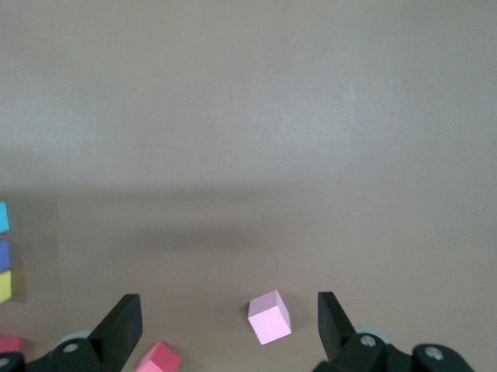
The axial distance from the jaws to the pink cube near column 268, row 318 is 36 centimetres.
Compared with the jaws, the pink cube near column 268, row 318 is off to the right.
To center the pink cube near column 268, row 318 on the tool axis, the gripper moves 5 centimetres to the right and 22 centimetres down.
